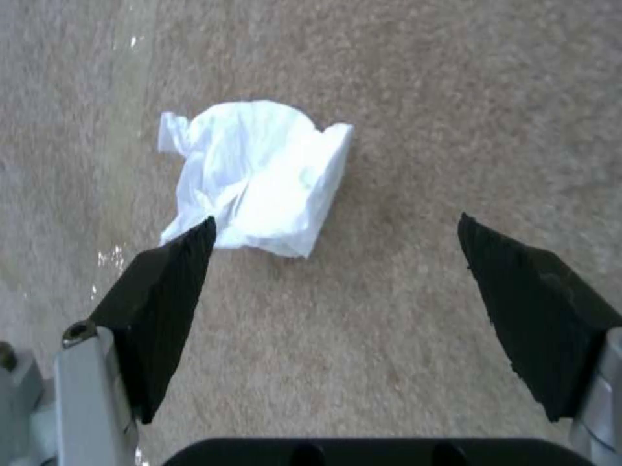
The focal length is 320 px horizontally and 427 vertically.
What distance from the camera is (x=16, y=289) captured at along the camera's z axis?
410 mm

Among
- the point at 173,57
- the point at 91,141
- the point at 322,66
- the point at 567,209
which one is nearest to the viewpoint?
the point at 567,209

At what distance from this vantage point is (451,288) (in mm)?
150

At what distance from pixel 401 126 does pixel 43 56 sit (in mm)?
320

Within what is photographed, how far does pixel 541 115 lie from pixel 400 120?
0.06 m

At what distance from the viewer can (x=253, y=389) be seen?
0.23 meters

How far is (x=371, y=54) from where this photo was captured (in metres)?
0.15

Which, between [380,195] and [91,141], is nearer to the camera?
[380,195]

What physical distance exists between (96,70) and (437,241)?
268 millimetres

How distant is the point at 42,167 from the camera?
0.32m

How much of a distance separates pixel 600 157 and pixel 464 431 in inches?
4.34

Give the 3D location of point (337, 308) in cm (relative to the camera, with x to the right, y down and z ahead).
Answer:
(1.5, 3.3, 18.2)

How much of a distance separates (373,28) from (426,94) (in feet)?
0.11

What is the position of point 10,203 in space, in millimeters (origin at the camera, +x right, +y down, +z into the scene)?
(-355, -25, 370)

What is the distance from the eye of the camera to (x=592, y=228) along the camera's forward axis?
0.398ft

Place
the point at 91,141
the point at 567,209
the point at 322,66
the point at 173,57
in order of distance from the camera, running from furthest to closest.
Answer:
the point at 91,141, the point at 173,57, the point at 322,66, the point at 567,209

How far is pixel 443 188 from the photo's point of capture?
0.14 m

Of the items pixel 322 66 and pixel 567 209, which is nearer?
pixel 567 209

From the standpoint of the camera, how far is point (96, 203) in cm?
28.4

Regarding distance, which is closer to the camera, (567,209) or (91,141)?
(567,209)

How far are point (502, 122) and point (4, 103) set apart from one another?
0.45 metres

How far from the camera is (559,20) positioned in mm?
115

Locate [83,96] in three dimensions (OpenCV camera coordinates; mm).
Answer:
(-191, -85, 262)
